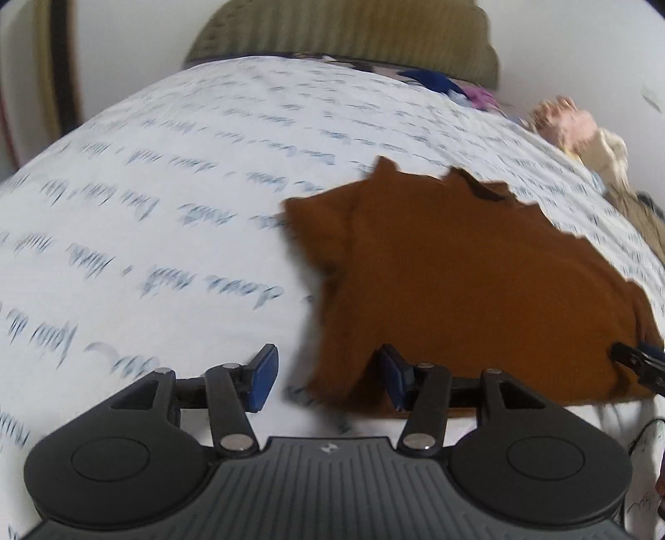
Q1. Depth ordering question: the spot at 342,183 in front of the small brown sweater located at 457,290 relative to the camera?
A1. Nope.

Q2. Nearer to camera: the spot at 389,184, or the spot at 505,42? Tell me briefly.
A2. The closer one is the spot at 389,184.

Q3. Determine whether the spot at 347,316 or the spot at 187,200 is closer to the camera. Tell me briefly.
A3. The spot at 347,316 is in front.

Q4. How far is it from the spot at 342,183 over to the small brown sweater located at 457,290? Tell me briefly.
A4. My estimate is 6.4 in.

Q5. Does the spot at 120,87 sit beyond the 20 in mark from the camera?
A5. Yep.

